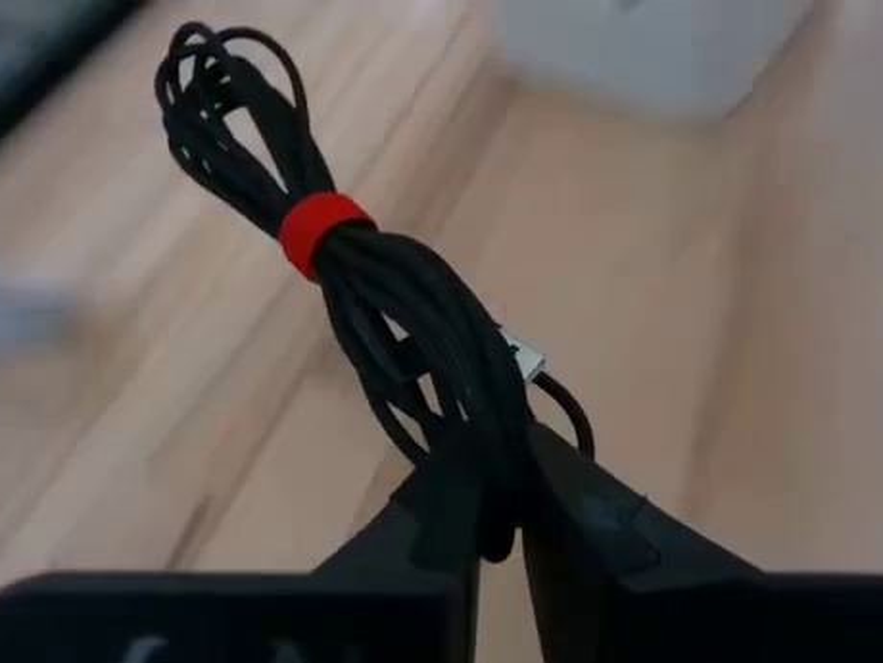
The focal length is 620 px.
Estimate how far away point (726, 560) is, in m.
0.063
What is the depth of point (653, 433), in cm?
20.0
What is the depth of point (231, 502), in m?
0.208
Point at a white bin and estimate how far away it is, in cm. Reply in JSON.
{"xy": [672, 56], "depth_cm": 24.8}
